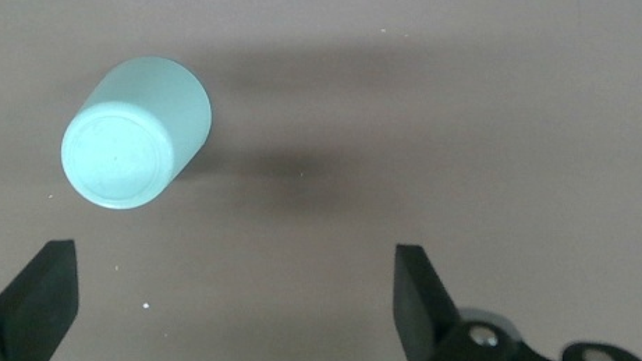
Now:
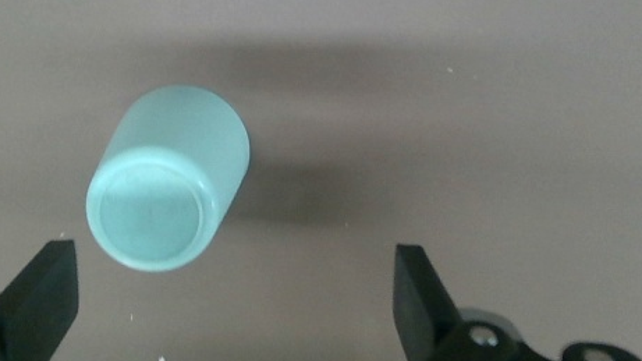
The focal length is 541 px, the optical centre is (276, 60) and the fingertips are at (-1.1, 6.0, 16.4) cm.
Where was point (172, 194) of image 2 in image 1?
[134, 142]
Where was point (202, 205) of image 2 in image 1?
[160, 152]
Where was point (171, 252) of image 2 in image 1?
[133, 192]
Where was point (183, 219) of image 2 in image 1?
[142, 163]
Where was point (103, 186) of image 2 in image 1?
[74, 134]
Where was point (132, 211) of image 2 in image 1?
[99, 155]
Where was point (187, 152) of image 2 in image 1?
[149, 108]
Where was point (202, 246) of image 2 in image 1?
[160, 187]
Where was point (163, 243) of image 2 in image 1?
[126, 184]
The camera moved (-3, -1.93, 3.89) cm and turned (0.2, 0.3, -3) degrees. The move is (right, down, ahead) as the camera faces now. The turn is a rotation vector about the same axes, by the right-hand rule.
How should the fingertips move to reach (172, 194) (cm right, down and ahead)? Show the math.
Same point in image 1: (134, 142)
Lens distortion: small
With the camera's turn undone = (134, 142) rotated by (-0.2, -0.3, 3) degrees = (127, 136)
Disparity in y = 136 − 194 = -58 px
Pixels from centre = 136 − 60 = 76 px
Depth = (focal length × move down − pixels from centre × move ahead) / disparity = (541 × (-1.93) − 76 × 3.89) / (-58) = (-1044.13 − 295.64) / (-58) = -1339.77 / (-58) = 23.1 cm
Right of the camera = (x − centre x) × depth / focal length = (172 − 276) × 23.1 / 541 = -4.4 cm
Down from the camera = (y − centre y) × depth / focal length = (194 − 60) × 23.1 / 541 = 5.7 cm
Offset = (right, down, depth) − fingertips = (-4.4, 5.7, 23.1) − (-1.1, 6.0, 16.4) = (-3.3, -0.3, 6.7) cm
Between the fingers? no
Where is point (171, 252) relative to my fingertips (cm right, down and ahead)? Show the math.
Same point in image 1: (133, 192)
Lens distortion: small
With the camera's turn undone = (133, 192) rotated by (-0.2, -0.3, 3) degrees = (123, 186)
Disparity in y = 186 − 252 = -66 px
Pixels from centre = 186 − 60 = 126 px
Depth = (focal length × move down − pixels from centre × move ahead) / disparity = (541 × (-1.93) − 126 × 3.89) / (-66) = (-1044.13 − 490.14) / (-66) = -1534.27 / (-66) = 23.2 cm
Right of the camera = (x − centre x) × depth / focal length = (171 − 276) × 23.2 / 541 = -4.5 cm
Down from the camera = (y − centre y) × depth / focal length = (252 − 60) × 23.2 / 541 = 8.2 cm
Offset = (right, down, depth) − fingertips = (-4.5, 8.2, 23.2) − (-1.1, 6.0, 16.4) = (-3.4, 2.2, 6.8) cm
Between the fingers? no
